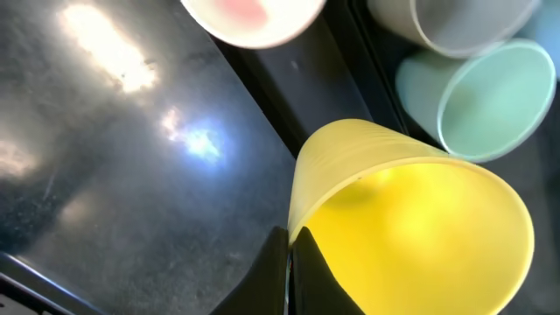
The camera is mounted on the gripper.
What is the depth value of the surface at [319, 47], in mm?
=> about 235 millimeters
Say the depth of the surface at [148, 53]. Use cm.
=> about 21.7 centimeters
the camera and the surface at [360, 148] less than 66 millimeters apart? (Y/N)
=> N
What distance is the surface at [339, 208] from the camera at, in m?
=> about 0.168 meters
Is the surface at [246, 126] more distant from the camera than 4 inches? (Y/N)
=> Y
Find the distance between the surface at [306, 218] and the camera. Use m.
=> about 0.087 meters
